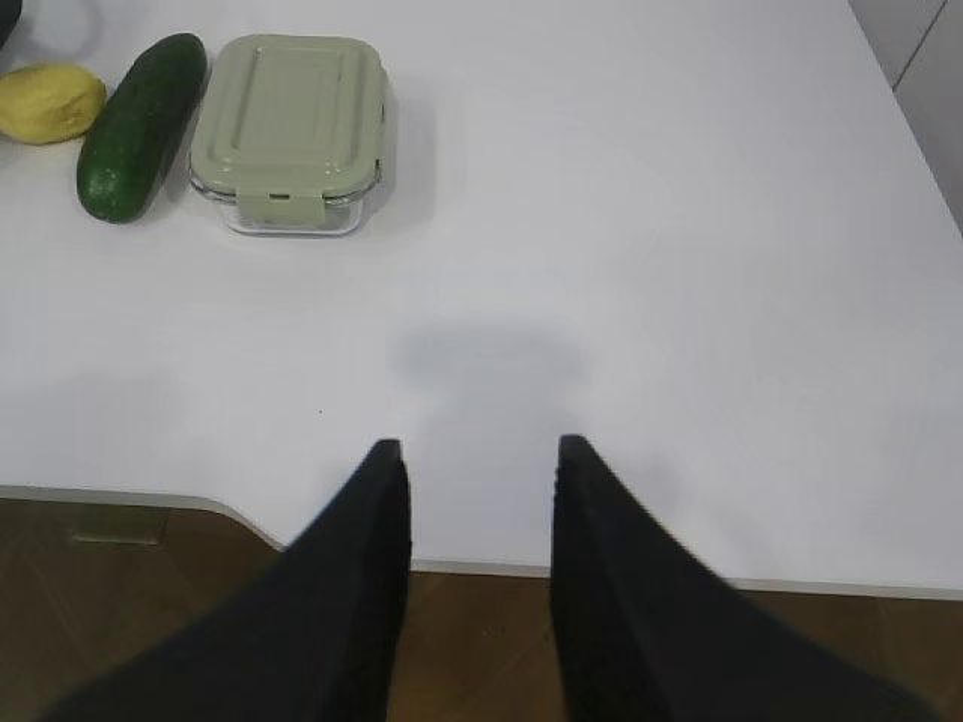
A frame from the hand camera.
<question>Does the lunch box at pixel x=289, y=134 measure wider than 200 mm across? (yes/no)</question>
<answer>No.</answer>
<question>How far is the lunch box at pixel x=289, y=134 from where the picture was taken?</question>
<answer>~0.416 m.</answer>
